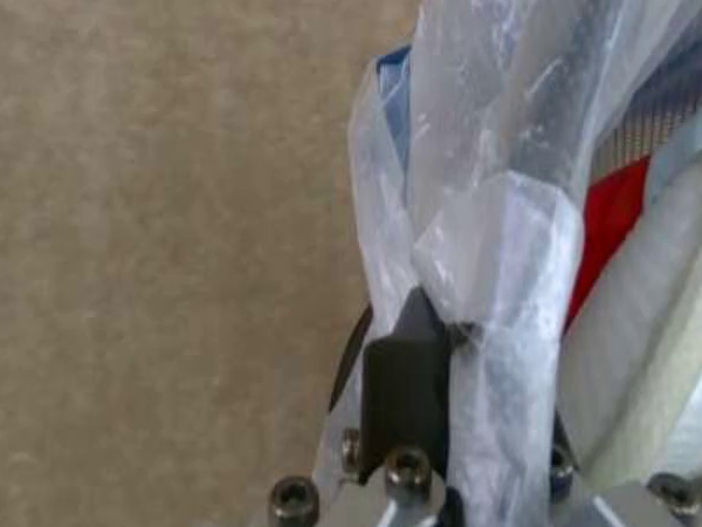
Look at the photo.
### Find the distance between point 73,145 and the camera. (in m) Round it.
~0.41 m

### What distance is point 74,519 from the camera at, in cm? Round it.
~37 cm

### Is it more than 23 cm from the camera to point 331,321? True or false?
True

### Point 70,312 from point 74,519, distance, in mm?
~101 mm

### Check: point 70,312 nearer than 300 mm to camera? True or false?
False

